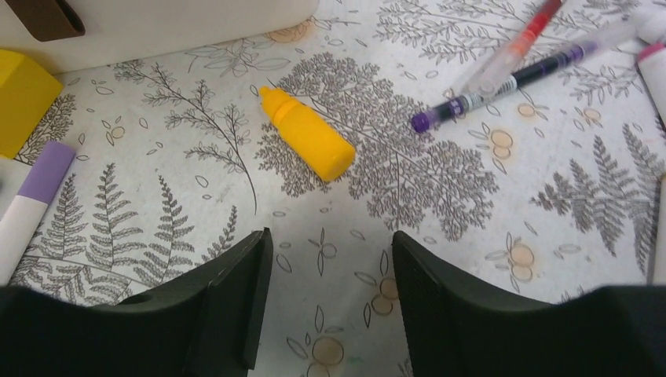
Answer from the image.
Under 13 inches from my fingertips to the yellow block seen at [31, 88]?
Yes
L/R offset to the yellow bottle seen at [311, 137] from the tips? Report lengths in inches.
Left 0.3 inches
